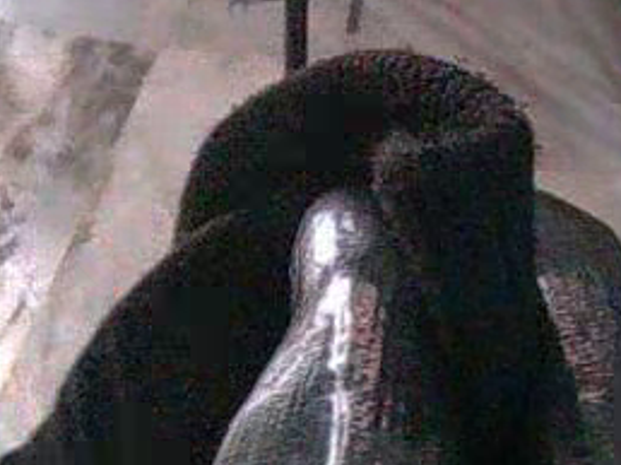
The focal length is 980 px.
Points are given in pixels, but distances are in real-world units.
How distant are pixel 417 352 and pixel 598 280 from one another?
0.017 meters

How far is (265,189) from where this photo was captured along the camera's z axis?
0.343ft

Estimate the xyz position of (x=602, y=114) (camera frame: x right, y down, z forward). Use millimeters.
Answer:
(369, -149, 1191)

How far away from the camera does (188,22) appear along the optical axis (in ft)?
4.035

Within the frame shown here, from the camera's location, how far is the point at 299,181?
10.1 centimetres

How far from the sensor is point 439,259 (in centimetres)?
6.3

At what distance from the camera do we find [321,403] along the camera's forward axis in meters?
0.061

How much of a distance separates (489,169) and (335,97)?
1.35 inches

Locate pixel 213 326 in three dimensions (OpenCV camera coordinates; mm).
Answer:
(-11, 10, 110)

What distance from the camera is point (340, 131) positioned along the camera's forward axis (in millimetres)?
93

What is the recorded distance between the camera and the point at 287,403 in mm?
63

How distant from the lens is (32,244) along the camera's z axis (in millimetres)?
996

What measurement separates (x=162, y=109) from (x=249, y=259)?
104.6cm

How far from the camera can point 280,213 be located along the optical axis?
10.3 cm

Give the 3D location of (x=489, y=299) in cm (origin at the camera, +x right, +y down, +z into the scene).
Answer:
(1.2, 0.4, 6.4)

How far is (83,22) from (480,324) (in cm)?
121.2
